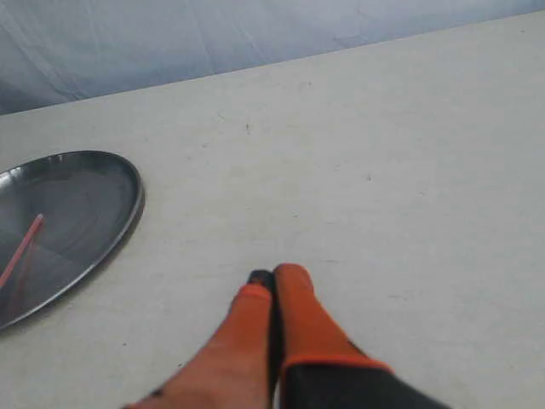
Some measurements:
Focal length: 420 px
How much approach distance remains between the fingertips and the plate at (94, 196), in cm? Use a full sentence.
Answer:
For the fingertips to be even with the plate at (94, 196), the arm must advance 31.8 cm.
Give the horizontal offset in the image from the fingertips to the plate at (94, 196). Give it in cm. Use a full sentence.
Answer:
The sideways correction needed to align the end effector with the plate at (94, 196) is 18.5 cm left.
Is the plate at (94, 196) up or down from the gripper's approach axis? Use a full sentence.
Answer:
For pointing at the plate at (94, 196), the required vertical shift in the end effector's frame is down.
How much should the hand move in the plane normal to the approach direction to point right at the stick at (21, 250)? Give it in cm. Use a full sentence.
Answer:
The in-plane displacement from the gripper axis to the stick at (21, 250) amounts to 23.6 cm left and 12.3 cm down.
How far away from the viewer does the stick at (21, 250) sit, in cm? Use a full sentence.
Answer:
The camera depth at the stick at (21, 250) is 40.4 cm.
